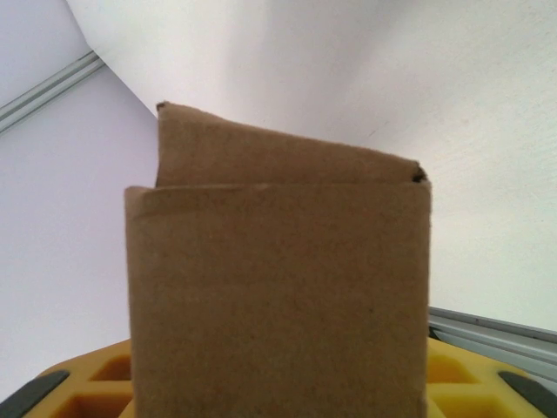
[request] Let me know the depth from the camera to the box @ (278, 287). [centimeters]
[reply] about 5.1 cm
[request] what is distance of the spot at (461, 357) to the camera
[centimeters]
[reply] about 6.9 cm
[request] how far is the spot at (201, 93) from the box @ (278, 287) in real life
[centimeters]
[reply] about 41.6 cm
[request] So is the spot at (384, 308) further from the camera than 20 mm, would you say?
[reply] yes
